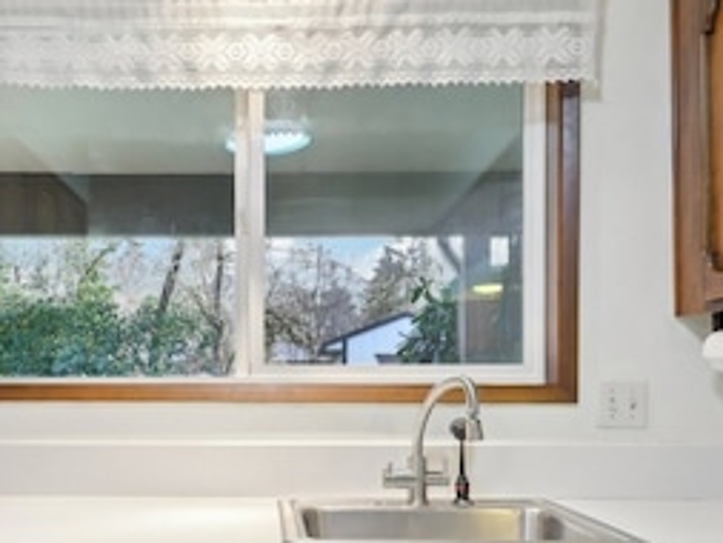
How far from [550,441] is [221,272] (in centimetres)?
88

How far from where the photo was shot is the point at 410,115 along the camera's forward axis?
222cm

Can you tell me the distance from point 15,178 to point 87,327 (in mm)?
413

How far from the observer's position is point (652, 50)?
221 cm

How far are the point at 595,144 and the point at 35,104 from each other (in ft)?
4.44

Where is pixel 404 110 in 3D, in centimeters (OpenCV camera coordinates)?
(9, -38, 221)

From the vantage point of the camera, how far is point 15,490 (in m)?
1.88

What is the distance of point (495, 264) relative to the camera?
2.20m

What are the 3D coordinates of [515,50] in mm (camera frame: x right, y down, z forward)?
(335, -488, 2118)

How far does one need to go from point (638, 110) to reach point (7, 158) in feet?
4.98

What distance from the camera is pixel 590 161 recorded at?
2.18 metres

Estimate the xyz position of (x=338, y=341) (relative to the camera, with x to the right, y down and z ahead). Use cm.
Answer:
(-6, 18, 213)

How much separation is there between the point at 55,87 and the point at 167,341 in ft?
2.14

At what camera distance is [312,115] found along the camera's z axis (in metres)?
2.19

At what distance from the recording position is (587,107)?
2.19m

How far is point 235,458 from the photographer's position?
194 centimetres

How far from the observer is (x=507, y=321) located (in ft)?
7.17

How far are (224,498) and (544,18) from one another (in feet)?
4.31
